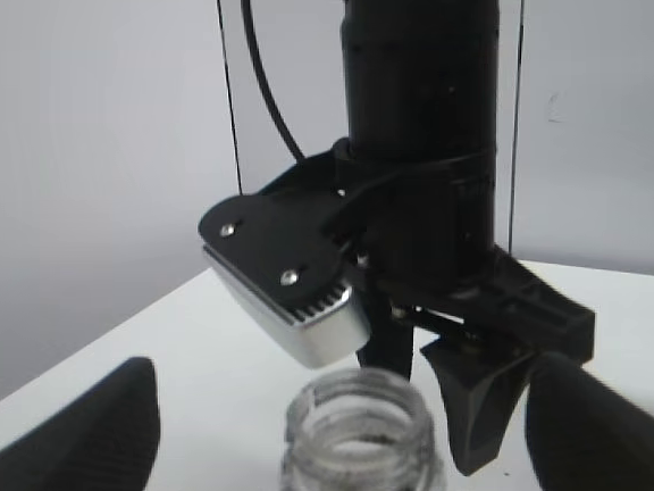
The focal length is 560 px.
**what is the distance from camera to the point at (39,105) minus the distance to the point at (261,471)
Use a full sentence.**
Relative to the camera, the point at (39,105) is deeper than the point at (261,471) by 0.183m.

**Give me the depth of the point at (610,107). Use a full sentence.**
The depth of the point at (610,107) is 0.562m.

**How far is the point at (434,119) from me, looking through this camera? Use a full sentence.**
The z-distance from the camera to the point at (434,119) is 0.178m.

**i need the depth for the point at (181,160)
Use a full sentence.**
The point at (181,160) appears at a camera distance of 0.717m.

